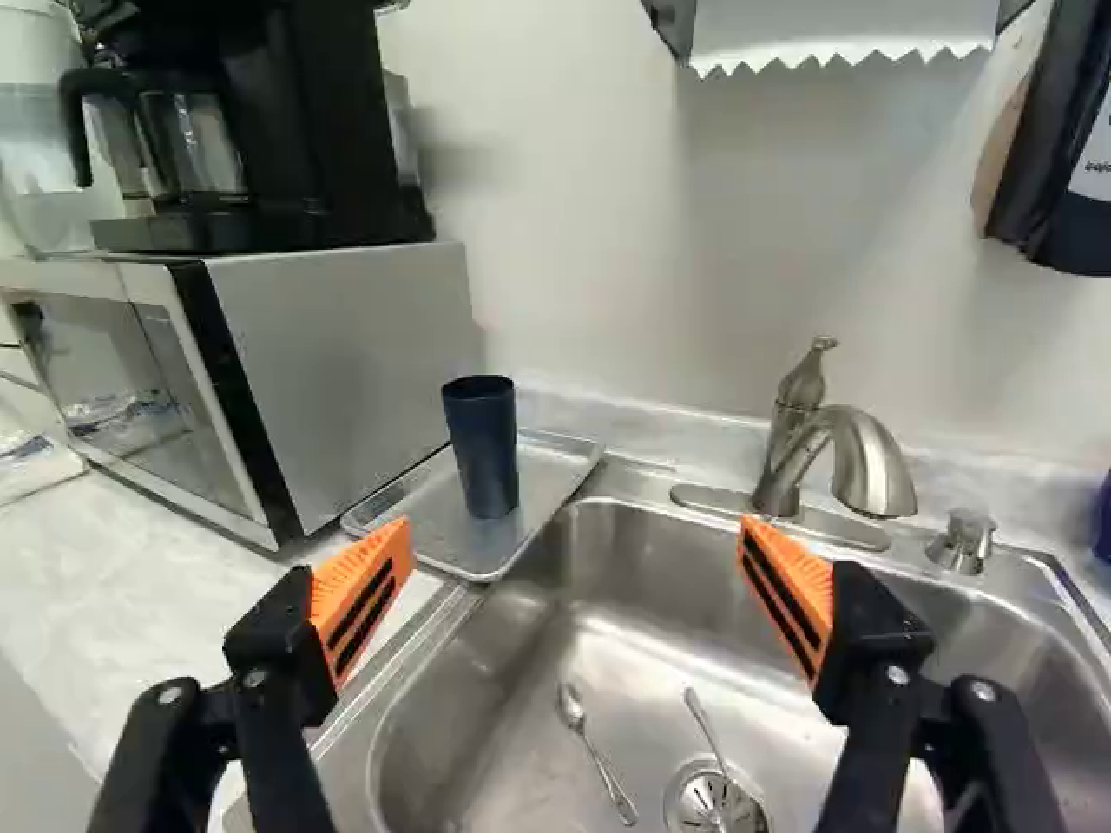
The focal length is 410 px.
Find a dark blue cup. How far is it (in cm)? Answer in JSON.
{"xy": [479, 403], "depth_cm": 45.9}
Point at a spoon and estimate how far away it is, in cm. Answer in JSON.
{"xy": [573, 712], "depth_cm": 52.0}
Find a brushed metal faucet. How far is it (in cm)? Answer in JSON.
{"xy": [874, 485], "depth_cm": 28.2}
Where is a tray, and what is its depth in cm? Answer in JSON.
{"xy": [460, 545], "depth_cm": 49.2}
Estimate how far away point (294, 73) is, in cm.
38.7
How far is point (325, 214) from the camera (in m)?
0.444
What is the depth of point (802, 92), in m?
0.438
